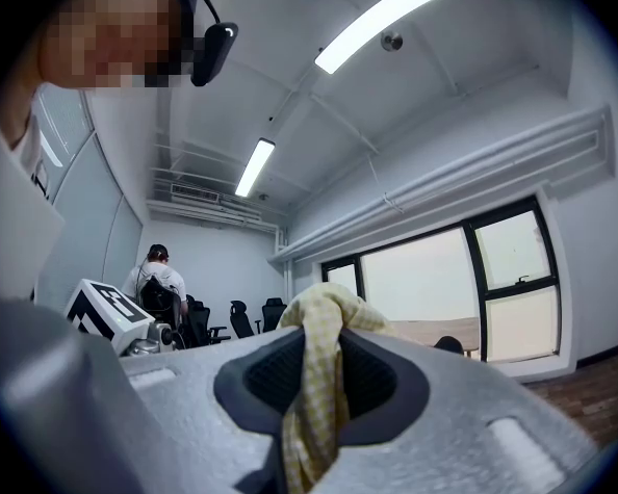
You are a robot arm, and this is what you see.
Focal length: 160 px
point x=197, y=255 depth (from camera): 303.3 cm
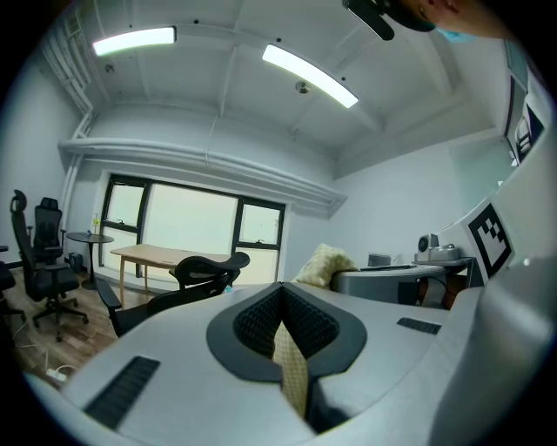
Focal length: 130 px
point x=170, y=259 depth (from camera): 119.8 cm
